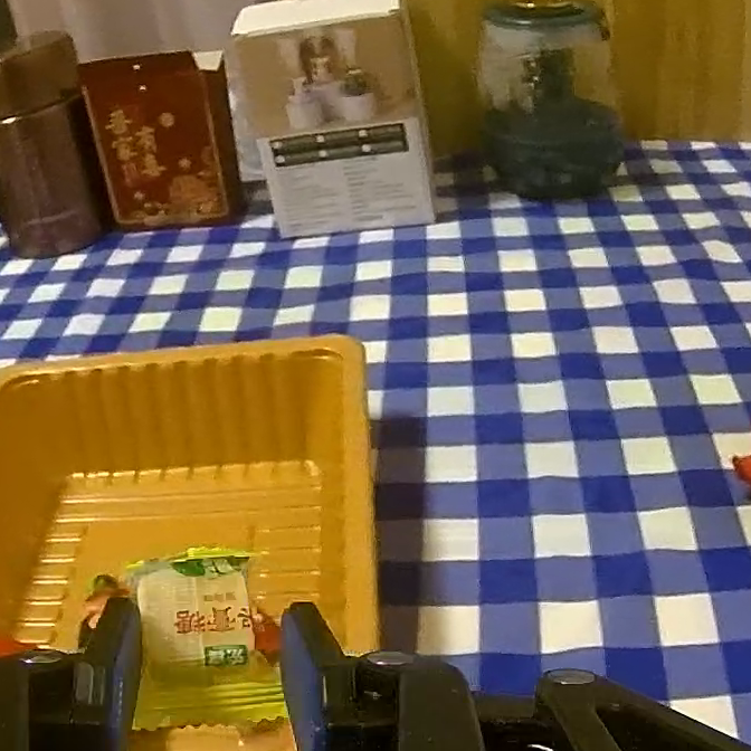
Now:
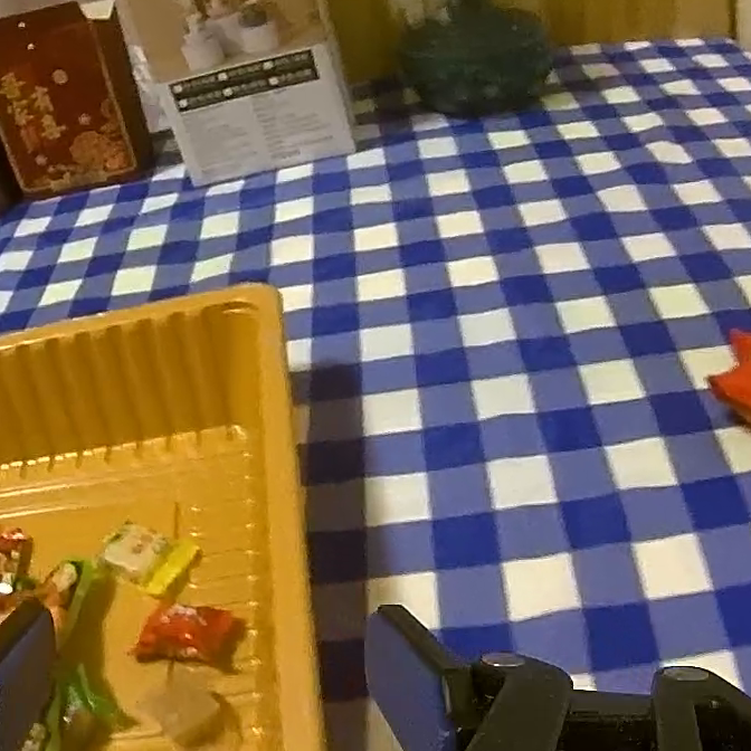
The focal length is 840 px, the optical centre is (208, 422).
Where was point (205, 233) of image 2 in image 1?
[289, 282]
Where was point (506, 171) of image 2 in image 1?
[571, 255]
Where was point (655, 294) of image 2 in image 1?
[695, 381]
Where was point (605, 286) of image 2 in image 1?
[650, 369]
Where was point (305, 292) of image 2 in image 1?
[380, 347]
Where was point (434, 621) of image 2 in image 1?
[473, 646]
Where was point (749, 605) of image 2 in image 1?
[750, 658]
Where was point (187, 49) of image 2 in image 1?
[290, 109]
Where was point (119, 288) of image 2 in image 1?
[206, 325]
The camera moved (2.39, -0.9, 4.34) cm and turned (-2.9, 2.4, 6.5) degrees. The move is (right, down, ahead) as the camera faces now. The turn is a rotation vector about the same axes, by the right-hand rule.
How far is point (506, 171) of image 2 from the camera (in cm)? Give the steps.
Match in image 1: (571, 255)
Lens distortion: too large to triangulate
Estimated depth ≈ 53.3 cm
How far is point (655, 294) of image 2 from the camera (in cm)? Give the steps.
Match in image 1: (695, 381)
Lens distortion: too large to triangulate
Estimated depth ≈ 40.3 cm
